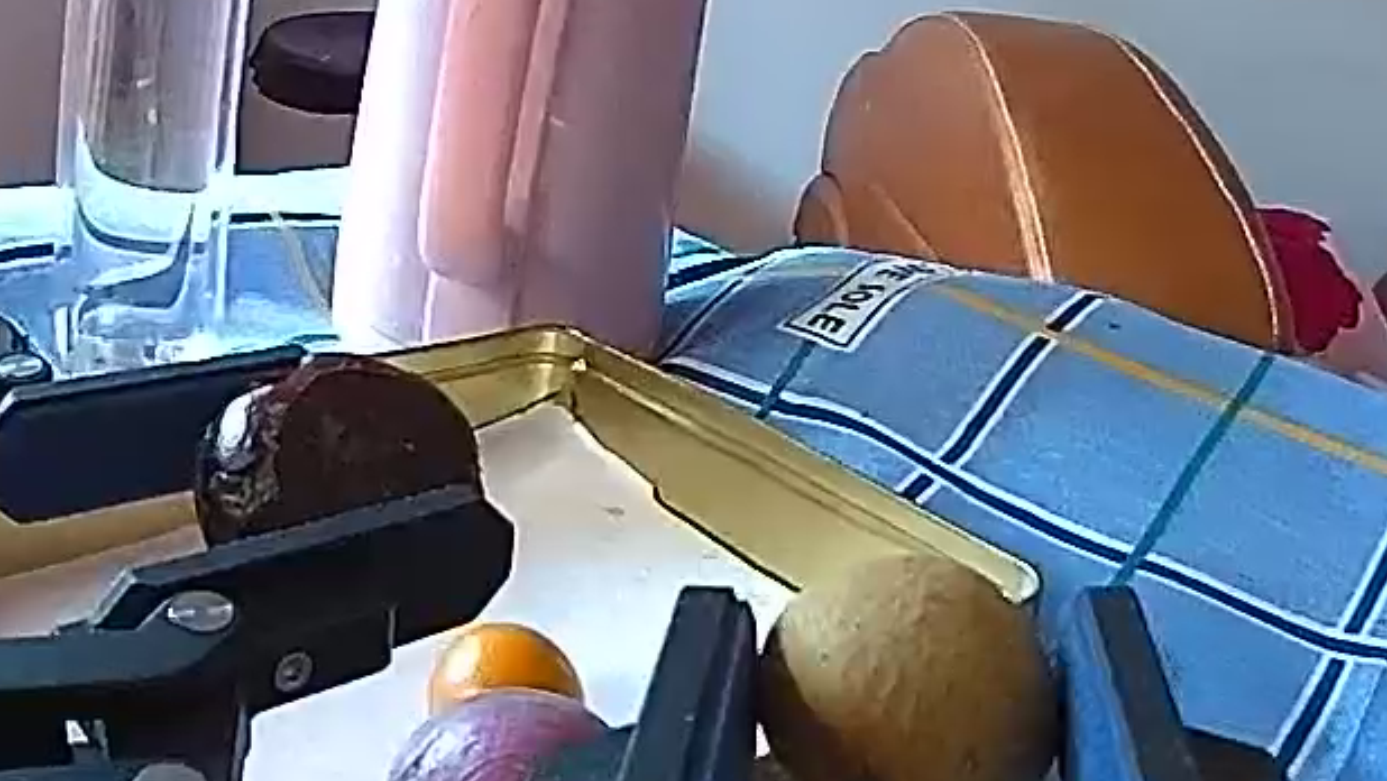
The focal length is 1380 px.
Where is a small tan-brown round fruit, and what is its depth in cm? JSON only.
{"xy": [907, 696], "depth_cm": 11.0}
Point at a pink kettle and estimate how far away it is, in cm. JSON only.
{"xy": [535, 50], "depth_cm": 42.6}
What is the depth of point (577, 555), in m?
0.392
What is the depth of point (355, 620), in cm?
14.3
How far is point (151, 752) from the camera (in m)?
0.111
